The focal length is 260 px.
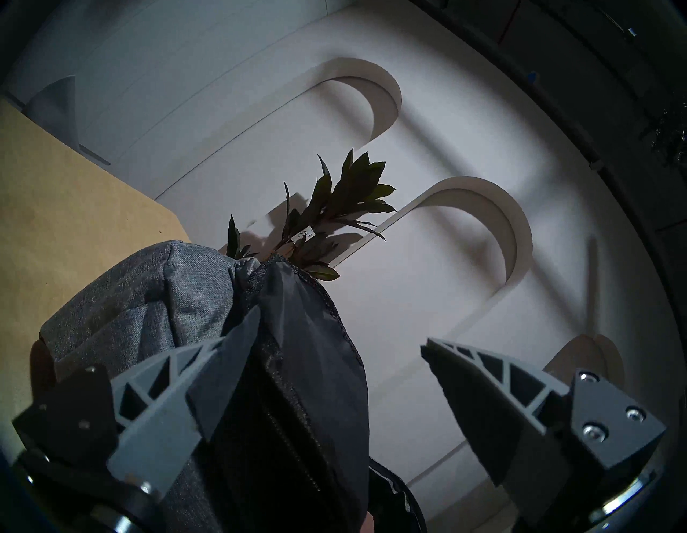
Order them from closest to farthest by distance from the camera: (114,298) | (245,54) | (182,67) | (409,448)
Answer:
(114,298) → (409,448) → (182,67) → (245,54)

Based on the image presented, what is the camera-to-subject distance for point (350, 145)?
1.875 metres

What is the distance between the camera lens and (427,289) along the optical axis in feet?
5.527

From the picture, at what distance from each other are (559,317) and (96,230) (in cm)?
204.8

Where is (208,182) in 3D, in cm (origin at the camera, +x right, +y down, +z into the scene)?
(-99.3, -63.3, 188.9)

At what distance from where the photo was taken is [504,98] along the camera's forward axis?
5.588 ft

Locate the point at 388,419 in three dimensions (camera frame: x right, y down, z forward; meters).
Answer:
(0.270, 0.847, 1.382)

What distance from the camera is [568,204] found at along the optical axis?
154.5 cm

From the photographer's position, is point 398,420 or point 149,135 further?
point 149,135

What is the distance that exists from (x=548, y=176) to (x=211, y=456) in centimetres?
221.3

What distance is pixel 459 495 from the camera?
4.693ft

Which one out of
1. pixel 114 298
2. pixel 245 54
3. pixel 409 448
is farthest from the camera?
pixel 245 54

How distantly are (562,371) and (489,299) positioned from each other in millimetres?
773

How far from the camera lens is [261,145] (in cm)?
191.3

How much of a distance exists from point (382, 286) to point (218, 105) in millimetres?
1786

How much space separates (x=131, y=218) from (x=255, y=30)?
208.2 centimetres

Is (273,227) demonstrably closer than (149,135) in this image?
Yes

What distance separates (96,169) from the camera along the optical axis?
0.365 meters

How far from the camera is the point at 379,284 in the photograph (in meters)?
1.708

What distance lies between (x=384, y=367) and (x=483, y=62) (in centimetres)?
242.6

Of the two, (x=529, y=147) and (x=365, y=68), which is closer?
(x=529, y=147)

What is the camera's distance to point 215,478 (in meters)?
0.097

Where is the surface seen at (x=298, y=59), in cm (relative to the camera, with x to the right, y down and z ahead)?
(-32.0, -158.9, 181.8)
